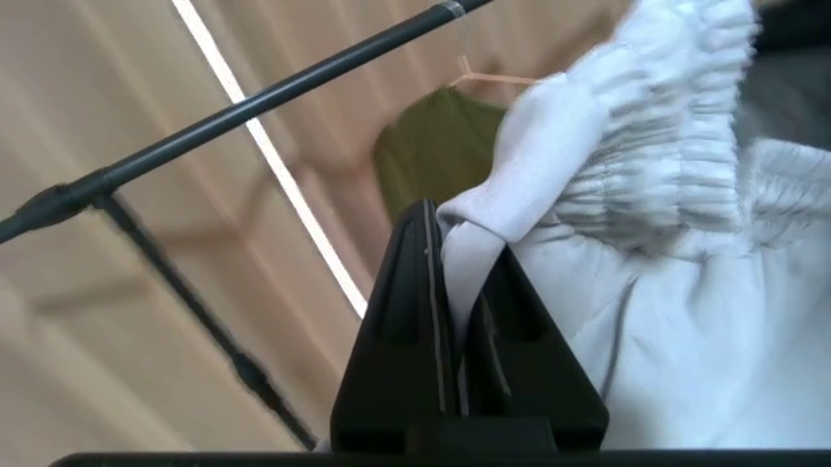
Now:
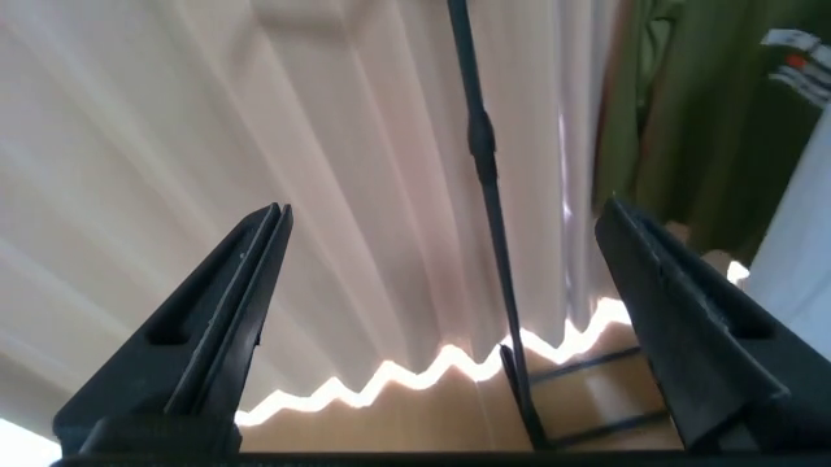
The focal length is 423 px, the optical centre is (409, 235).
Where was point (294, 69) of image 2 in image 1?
[97, 319]
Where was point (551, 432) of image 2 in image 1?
out of view
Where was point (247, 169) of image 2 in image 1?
[66, 419]
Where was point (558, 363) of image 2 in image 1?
out of view
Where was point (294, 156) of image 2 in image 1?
[117, 393]
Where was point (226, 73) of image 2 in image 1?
[24, 340]
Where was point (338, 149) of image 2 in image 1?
[163, 375]
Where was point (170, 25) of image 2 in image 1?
out of view
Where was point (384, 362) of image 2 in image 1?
out of view
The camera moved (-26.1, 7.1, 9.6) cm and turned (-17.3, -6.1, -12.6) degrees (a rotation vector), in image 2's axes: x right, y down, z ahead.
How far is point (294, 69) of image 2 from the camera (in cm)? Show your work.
Same point in image 1: (97, 319)
Lens distortion: small
Corrected for the turn = (97, 319) rotated by (17.3, 6.1, 12.6) degrees = (163, 128)
Disparity in x = 163 − 294 = -131 px
Pixels from centre = 163 − 409 = -246 px
Depth = (focal length × move right − pixels from centre × move ahead) ÷ disparity = (423 × (-26.1) − (-246) × 9.6) ÷ (-131) = (-11040.3 − (-2361.6)) ÷ (-131) = -8678.7 ÷ (-131) = 66.2 cm
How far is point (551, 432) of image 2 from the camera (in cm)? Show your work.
Same point in image 1: out of view, so can't triangulate
Depth ≈ 105.8 cm
